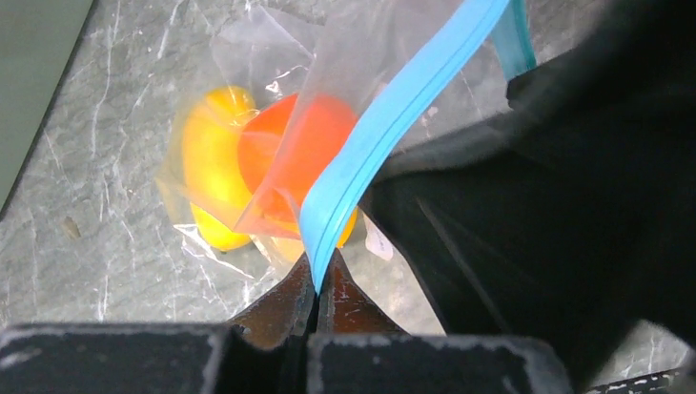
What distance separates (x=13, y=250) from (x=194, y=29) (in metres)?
0.26

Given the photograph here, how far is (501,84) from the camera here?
0.32m

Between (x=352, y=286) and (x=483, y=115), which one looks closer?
(x=352, y=286)

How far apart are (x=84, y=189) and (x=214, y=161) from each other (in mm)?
161

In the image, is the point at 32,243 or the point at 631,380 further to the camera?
the point at 32,243

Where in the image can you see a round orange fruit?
(306, 149)

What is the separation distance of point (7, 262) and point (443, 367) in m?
0.47

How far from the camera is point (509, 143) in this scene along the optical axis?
66mm

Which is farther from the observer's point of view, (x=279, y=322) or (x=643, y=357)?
(x=643, y=357)

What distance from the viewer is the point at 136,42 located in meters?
0.34

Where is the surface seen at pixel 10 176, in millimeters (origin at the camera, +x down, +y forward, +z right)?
(-18, 345, -289)

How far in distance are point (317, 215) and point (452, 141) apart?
1.56 inches

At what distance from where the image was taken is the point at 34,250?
1.192 feet

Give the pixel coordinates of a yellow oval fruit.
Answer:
(210,164)

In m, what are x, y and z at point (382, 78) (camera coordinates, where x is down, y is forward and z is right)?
(-0.091, 0.319, 0.027)

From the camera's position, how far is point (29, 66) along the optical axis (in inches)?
11.85

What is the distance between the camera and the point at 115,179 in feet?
1.16

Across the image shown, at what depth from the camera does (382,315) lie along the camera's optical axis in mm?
85

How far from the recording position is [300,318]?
83 millimetres
